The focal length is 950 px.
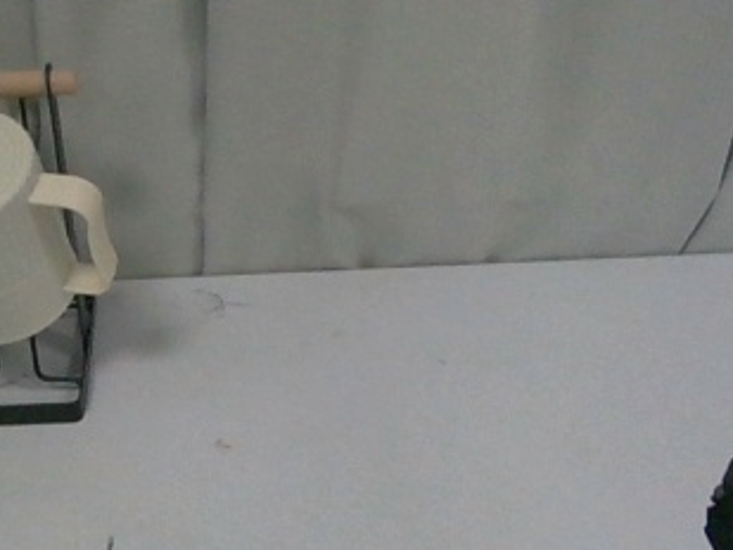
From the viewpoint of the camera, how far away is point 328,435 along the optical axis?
19.88 inches

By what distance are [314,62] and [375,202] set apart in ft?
0.367

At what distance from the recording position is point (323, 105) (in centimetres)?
56.1

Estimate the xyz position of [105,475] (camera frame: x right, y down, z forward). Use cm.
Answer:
(-13.2, 10.2, 46.4)

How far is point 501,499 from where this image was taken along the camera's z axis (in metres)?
0.474

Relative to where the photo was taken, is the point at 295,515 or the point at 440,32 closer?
the point at 295,515

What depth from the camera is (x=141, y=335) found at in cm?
57.1

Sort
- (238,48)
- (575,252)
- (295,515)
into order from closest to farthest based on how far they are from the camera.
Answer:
1. (295,515)
2. (238,48)
3. (575,252)

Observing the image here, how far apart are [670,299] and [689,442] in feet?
0.466

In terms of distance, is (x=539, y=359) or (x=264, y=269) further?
(x=264, y=269)

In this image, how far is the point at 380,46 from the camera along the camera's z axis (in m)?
0.547

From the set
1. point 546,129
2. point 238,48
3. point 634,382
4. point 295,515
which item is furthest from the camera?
point 546,129

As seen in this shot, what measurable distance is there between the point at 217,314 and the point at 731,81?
1.108 feet

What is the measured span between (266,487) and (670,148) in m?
0.337

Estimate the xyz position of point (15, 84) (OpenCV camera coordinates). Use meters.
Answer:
(-0.176, -0.096, 0.455)

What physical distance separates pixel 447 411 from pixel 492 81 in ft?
0.646

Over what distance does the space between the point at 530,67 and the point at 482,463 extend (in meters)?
0.235

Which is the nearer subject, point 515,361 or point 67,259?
point 67,259

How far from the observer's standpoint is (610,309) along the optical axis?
0.631 m

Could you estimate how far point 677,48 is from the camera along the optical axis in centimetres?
58.0

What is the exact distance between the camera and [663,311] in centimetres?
63.2

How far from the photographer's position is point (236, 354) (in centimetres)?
56.0

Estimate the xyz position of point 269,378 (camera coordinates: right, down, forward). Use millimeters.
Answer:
(-57, 60, 544)
